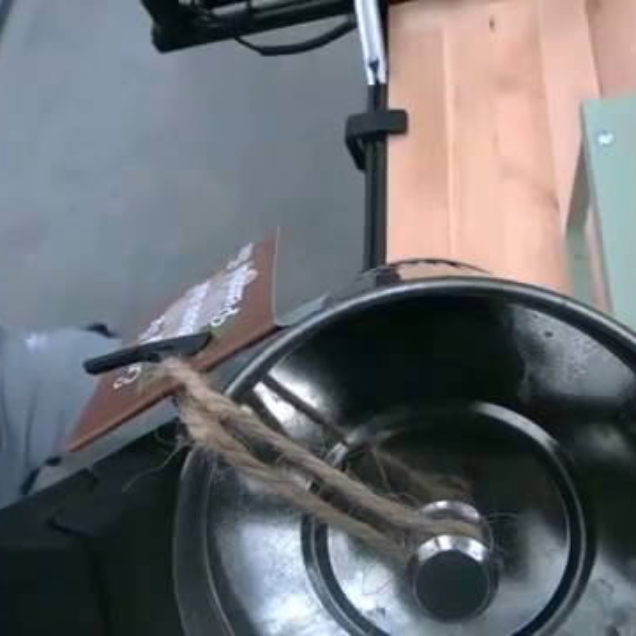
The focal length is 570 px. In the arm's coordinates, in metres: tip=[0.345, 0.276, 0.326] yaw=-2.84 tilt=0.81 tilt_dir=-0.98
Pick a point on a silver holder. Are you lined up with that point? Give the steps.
Silver holder: at (456, 477)
Going straight down, the gripper lands at: (427, 419)
Offset right in the image ≈ 0.009 m
Offset up in the image ≈ -0.015 m
Image right, in the arm's axes = (cos(yaw), sin(yaw)) = (cos(-2.84), sin(-2.84)) = (-0.955, -0.297)
Image up, in the arm's axes = (-sin(yaw), cos(yaw)) = (0.297, -0.955)
Move = offset right * image right + offset up * image up = 0.009 * (-0.955, -0.297) + (-0.015) * (0.297, -0.955) = (-0.013, 0.012) m
New position = tip + move = (0.345, 0.276) + (-0.013, 0.012) = (0.332, 0.288) m
Distance to move = sqrt((-0.013)^2 + 0.012^2) = 0.018 m
Lined up (within 0.02 m)? 0.018 < 0.02, so yes
